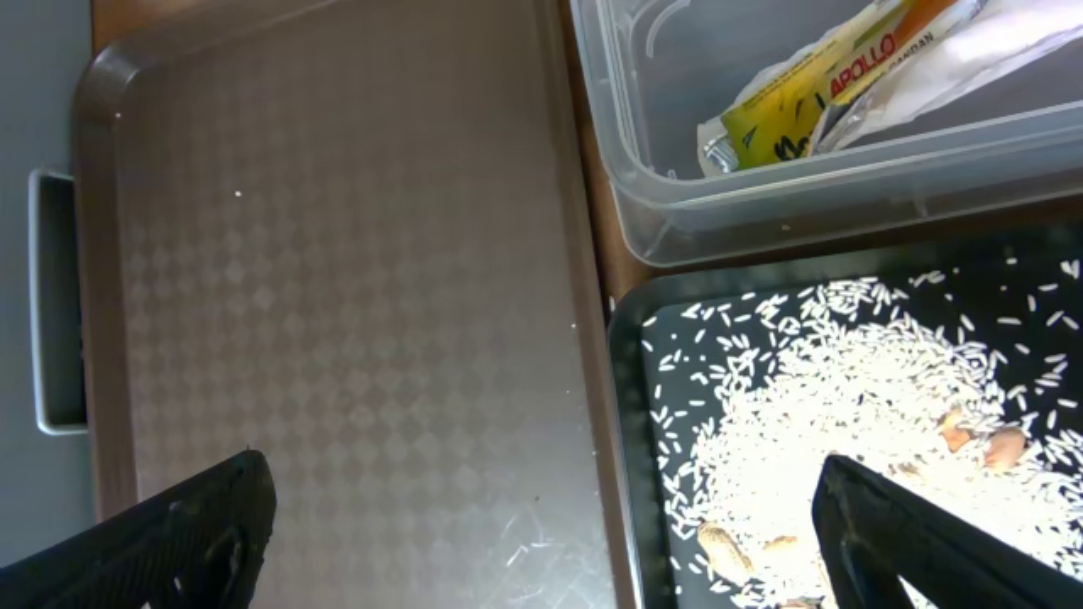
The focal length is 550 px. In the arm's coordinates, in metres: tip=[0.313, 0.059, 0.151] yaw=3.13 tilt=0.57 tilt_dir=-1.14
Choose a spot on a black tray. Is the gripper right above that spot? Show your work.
Black tray: pixel (990, 286)
Where the gripper would land: (628, 408)
Gap right in the picture ~ 0.141 m
Gap up in the picture ~ 0.052 m
Picture right, in the arm's axes = (cos(yaw), sin(yaw)) = (cos(3.13), sin(3.13)) = (-1.000, 0.012)
Picture up, in the arm's axes = (-sin(yaw), cos(yaw)) = (-0.012, -1.000)
Move = gap right * picture right + gap up * picture up = 0.141 * (-1.000, 0.012) + 0.052 * (-0.012, -1.000) = (-0.142, -0.050) m
Goal = tip + move = (0.313, 0.059) + (-0.142, -0.050) = (0.171, 0.009) m
Length of the move = sqrt((-0.142)**2 + (-0.050)**2) = 0.151 m
Lined up (within 0.02 m)? 0.151 >= 0.02, so no
